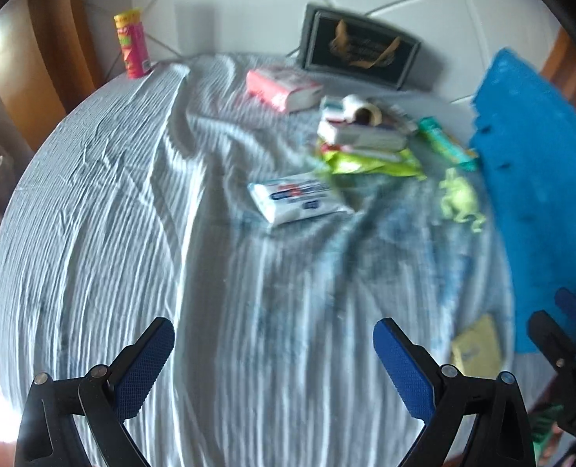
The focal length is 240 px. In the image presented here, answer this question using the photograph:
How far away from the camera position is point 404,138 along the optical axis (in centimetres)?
32.4

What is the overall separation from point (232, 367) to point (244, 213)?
0.565 feet

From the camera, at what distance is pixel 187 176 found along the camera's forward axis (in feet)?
0.980

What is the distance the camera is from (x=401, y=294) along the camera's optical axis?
0.261m

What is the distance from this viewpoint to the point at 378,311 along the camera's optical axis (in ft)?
0.812

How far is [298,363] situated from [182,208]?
223 millimetres

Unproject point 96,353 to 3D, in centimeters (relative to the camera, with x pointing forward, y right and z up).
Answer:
(18.0, -21.1, -13.0)

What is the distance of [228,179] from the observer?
30.2 centimetres

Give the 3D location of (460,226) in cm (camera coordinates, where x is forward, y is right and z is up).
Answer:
(32.9, 28.8, 1.7)

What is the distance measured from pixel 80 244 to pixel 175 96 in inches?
12.70

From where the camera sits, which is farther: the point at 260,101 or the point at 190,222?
the point at 260,101

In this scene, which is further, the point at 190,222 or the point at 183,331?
the point at 190,222

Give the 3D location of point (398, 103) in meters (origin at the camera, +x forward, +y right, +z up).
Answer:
(0.491, 0.275, 0.324)

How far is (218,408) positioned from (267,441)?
5.9 centimetres

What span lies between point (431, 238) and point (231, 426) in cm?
34.2

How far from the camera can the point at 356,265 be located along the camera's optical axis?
0.888 feet

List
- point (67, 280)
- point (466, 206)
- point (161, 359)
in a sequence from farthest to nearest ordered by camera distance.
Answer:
point (466, 206) → point (67, 280) → point (161, 359)

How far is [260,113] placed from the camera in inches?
15.17

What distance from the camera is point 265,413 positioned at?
18.4cm

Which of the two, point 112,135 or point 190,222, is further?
point 112,135

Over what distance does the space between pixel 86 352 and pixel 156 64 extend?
700 millimetres

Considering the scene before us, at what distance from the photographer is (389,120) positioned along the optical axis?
0.364 metres

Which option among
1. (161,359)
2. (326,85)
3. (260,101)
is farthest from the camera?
(326,85)
